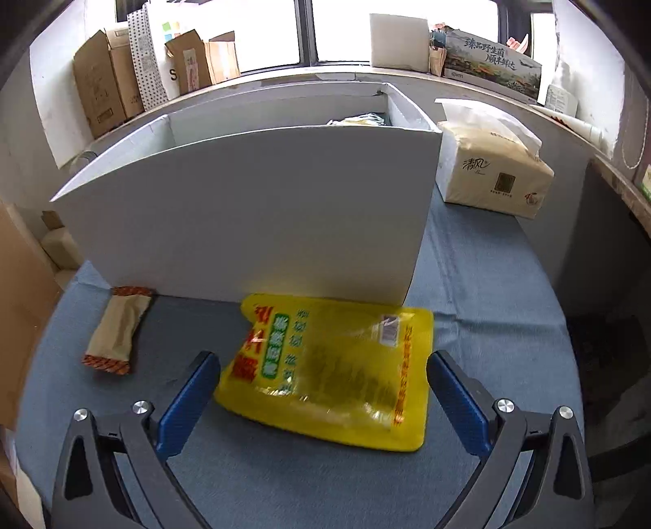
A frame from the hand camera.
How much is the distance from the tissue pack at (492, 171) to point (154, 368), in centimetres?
35.4cm
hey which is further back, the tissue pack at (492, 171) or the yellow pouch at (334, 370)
the tissue pack
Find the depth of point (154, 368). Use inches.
5.7in
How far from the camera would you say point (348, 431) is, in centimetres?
11.6cm
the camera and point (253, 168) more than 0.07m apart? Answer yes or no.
yes
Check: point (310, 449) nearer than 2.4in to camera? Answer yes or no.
no
